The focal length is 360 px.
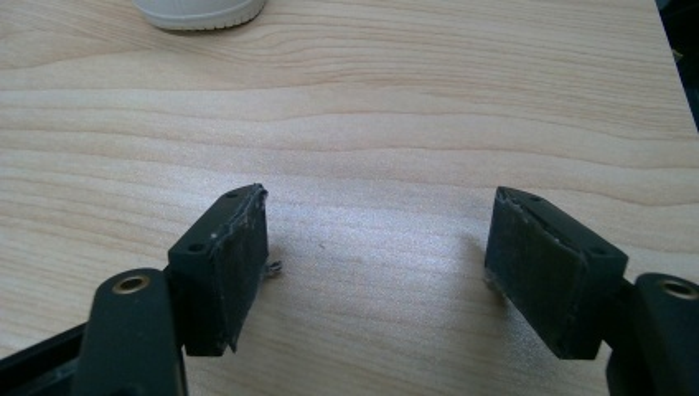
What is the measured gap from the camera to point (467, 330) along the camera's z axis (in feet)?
0.31

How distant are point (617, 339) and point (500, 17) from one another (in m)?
0.14

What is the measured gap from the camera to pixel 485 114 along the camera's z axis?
13.2cm

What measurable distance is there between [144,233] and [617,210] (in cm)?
14.8

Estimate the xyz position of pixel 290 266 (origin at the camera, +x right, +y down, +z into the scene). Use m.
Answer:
(-0.017, 0.020, 0.104)

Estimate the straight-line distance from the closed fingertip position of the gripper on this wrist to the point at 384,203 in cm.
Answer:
0.6

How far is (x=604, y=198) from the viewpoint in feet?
0.38

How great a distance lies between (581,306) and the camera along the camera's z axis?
0.208 feet

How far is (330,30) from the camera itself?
6.06 inches

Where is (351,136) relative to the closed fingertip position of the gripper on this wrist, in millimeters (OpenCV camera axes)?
(-8, -28, 14)

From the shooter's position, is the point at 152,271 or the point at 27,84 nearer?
the point at 152,271

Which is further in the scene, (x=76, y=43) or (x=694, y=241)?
(x=76, y=43)

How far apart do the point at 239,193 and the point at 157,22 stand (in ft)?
0.35

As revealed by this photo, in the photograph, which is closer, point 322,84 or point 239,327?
point 239,327

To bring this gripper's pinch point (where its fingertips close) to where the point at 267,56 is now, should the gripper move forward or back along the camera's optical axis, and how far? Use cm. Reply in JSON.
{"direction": "forward", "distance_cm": 3.3}

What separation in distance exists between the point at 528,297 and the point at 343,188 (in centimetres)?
6.2

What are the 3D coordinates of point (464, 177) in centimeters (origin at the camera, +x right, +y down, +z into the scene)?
(3.8, -0.7, 11.9)

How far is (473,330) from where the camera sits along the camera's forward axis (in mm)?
96

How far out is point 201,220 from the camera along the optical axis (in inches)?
2.86

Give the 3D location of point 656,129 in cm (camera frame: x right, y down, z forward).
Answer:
(11.2, -2.5, 12.9)

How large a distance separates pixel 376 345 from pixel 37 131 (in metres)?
0.14

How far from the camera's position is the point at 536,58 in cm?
14.7

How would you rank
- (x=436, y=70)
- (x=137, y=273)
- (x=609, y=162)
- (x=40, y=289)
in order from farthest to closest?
(x=436, y=70) → (x=609, y=162) → (x=40, y=289) → (x=137, y=273)

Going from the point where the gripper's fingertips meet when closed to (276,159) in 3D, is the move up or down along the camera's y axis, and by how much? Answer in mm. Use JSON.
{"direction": "up", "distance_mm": 20}

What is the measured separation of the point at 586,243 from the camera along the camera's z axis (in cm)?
6.4

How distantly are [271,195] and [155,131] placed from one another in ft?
0.17

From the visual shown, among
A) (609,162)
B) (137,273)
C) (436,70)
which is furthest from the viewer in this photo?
(436,70)
